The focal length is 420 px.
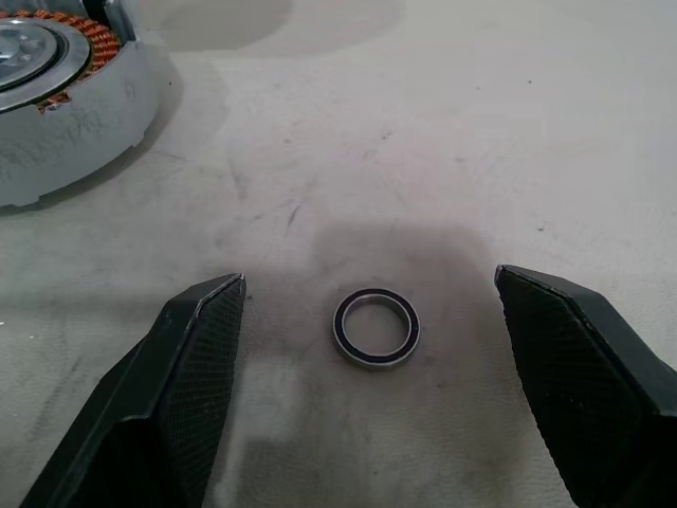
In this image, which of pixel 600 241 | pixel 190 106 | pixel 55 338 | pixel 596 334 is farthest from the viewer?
pixel 190 106

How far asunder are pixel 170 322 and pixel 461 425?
2.57 inches

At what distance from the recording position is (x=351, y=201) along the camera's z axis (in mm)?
129

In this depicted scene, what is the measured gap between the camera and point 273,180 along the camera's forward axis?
0.438 feet

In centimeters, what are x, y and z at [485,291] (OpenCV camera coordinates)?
(4.1, 1.0, 11.1)

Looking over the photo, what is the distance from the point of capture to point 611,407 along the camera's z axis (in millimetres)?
61

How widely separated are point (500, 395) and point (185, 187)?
107 millimetres

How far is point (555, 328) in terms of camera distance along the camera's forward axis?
7.5cm

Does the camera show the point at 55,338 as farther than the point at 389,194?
No

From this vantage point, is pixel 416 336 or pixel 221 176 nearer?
pixel 416 336

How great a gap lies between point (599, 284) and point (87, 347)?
0.441ft

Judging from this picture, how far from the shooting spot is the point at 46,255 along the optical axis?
0.113m

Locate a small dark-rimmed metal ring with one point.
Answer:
(376, 327)

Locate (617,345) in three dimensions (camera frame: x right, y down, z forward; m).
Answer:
(0.044, 0.014, 0.063)

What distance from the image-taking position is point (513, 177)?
0.136 meters

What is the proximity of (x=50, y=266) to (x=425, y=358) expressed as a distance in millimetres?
103

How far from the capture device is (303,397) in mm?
94

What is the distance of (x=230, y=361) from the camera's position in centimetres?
8.2
